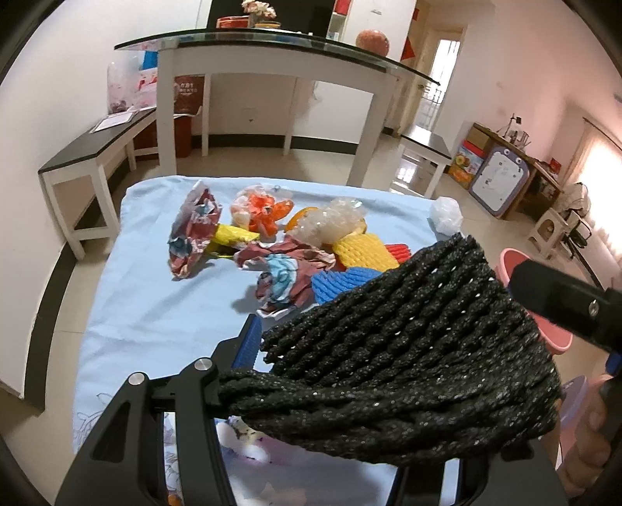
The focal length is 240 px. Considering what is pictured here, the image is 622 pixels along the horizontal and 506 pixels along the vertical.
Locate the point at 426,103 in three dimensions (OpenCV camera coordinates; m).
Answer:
(1.535, -2.054, 2.453)

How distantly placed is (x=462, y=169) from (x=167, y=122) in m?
2.71

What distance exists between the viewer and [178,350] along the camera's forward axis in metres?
0.16

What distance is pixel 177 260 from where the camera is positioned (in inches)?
8.26

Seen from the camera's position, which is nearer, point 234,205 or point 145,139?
point 234,205

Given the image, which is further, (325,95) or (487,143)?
(487,143)

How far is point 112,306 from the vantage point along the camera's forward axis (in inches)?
6.32

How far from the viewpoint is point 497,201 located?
1796 mm

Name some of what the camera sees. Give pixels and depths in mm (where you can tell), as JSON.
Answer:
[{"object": "orange wrapper", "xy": [268, 212], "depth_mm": 253}, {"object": "black foam net", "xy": [388, 350]}, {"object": "white glass-topped table", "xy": [271, 51]}, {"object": "light blue cloth", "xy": [155, 304], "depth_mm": 179}]

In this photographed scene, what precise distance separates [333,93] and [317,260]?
5.931 feet

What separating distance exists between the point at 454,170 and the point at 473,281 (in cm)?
284.9

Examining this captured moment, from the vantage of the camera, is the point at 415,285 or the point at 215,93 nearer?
the point at 415,285

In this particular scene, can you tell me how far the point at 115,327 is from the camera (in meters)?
0.15

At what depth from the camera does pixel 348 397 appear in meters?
0.05

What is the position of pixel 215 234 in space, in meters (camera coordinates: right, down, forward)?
(-0.097, -0.023, 0.228)

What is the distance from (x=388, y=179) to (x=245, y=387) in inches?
57.16

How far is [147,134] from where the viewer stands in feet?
3.75

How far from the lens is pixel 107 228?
634 mm
